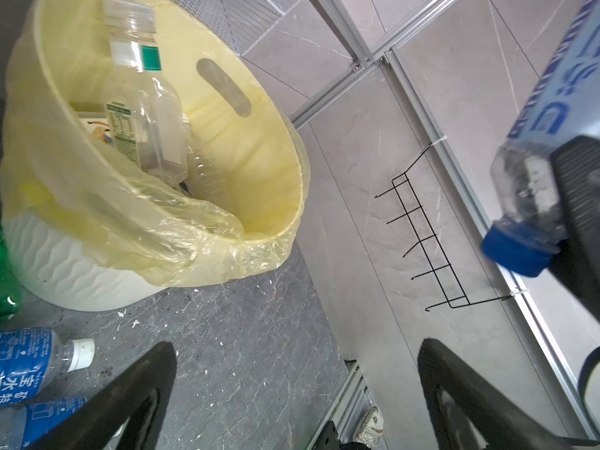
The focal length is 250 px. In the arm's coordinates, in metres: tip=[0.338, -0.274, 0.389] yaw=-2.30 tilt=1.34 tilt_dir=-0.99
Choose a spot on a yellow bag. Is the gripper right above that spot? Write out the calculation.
Yellow bag: at (212, 238)
Going straight down, the gripper lands at: (43, 434)
Gap right in the image ≈ -0.012 m, ignoring height (the point only appears right of the landing spot because of the viewpoint)
Gap up in the image ≈ 0.083 m
Image right, in the arm's axes = (cos(yaw), sin(yaw)) = (cos(-2.30), sin(-2.30)) = (-0.666, -0.746)
Image up, in the arm's axes = (-sin(yaw), cos(yaw)) = (0.746, -0.666)
Move = gap right × image right + gap up × image up = -0.012 × (-0.666, -0.746) + 0.083 × (0.746, -0.666) = (0.070, -0.046) m
New position = tip + move = (0.338, -0.274) + (0.070, -0.046) = (0.408, -0.320) m
Distance to move = √(0.070² + (-0.046)²) = 0.084 m
Lined up (within 0.02 m)? 0.084 ≥ 0.02, so no
